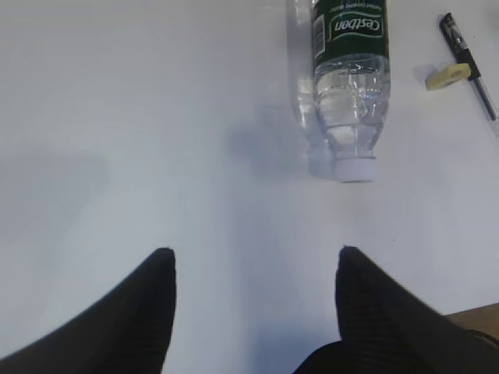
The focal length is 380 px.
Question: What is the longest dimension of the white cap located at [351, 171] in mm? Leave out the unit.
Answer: 33

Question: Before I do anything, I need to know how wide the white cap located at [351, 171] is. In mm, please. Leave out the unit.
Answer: 19

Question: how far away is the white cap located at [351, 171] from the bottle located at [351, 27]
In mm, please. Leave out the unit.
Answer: 112

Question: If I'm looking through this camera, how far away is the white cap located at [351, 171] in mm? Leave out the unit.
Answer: 306

